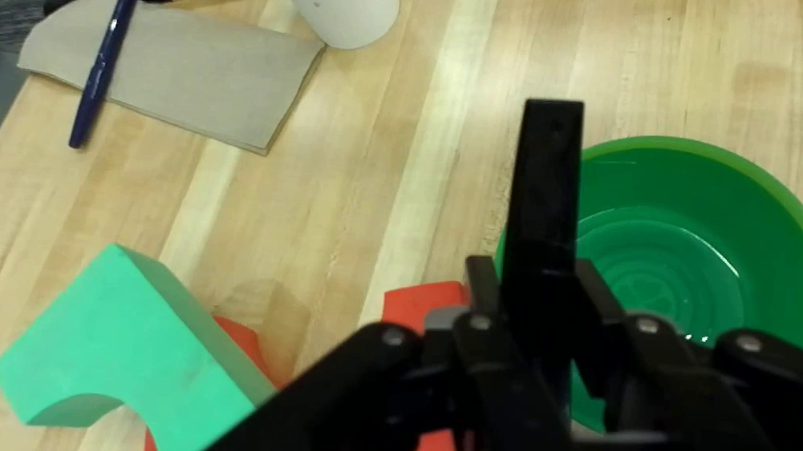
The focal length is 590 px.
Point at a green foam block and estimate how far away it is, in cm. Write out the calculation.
Position in the image: (124, 344)
Endpoints: (73, 426), (203, 308)
Span in the image = sqrt((203 - 73)**2 + (426 - 308)**2) = 176 px
Physical span ~ 7.9 cm
Distance from the camera = focal length * physical span / span in the image = 590 * 7.9 / 176 = 26.5 cm
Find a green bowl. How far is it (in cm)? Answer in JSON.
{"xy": [702, 242], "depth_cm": 26.0}
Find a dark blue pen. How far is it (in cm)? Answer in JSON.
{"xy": [99, 78], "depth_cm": 40.6}
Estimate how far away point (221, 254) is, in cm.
34.2
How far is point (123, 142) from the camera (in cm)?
39.3
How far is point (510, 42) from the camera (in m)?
0.343
